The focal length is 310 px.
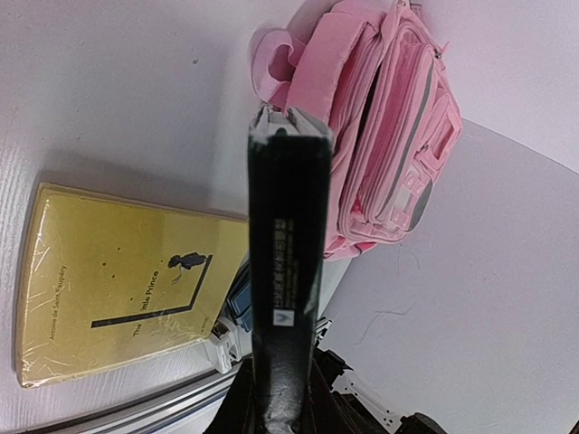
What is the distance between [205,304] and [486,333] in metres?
0.812

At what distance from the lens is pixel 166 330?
25.5cm

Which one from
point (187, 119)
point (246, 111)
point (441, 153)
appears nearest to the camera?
point (187, 119)

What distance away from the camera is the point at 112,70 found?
138mm

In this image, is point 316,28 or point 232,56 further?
point 316,28

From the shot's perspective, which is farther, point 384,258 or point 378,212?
point 384,258

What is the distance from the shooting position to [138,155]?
0.586ft

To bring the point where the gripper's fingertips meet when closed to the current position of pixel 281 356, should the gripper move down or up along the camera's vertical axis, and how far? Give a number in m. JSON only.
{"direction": "up", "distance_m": 0.019}

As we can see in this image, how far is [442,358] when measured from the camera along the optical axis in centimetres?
73.5

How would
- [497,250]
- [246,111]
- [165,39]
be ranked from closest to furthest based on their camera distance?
[165,39], [246,111], [497,250]

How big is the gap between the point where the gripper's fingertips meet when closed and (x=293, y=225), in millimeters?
64

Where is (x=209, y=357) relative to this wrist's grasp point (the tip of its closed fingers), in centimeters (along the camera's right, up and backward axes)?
(-9.8, -14.6, -28.4)

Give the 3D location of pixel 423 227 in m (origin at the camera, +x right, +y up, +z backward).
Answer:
(0.411, -0.047, -0.828)

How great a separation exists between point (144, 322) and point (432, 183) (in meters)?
0.520

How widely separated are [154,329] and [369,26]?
12.88 inches

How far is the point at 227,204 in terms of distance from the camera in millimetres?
279

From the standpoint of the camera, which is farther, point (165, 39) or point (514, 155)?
point (514, 155)

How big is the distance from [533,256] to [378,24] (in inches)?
32.44

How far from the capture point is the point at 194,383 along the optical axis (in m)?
0.370

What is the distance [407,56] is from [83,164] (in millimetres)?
300

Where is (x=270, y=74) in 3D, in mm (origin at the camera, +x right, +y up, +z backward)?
(-9, 110, -232)

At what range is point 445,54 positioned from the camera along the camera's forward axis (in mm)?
589

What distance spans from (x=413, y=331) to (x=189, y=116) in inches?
33.21

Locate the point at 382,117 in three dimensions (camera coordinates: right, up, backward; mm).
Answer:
(94, 87, -268)

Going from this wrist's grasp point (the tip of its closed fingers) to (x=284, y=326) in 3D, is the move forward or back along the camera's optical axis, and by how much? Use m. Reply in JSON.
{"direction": "back", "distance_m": 0.033}

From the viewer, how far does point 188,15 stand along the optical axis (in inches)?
6.22

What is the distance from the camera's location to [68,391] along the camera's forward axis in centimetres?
18.8
